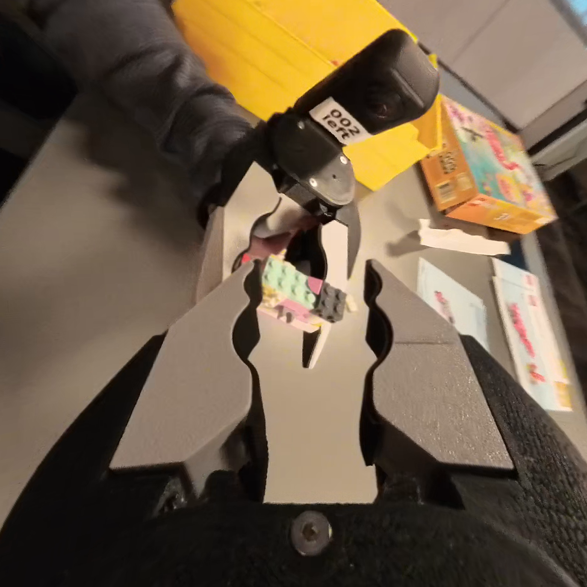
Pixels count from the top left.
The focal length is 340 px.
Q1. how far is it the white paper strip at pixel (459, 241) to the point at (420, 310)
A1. 46 centimetres

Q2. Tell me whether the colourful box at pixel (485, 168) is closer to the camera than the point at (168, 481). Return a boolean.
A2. false

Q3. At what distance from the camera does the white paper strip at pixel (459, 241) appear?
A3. 50 centimetres

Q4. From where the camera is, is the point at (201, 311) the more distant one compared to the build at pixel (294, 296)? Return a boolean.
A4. false

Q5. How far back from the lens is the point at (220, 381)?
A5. 8 centimetres

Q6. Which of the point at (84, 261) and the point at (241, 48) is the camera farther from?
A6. the point at (241, 48)

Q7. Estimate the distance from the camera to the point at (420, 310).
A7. 10 centimetres

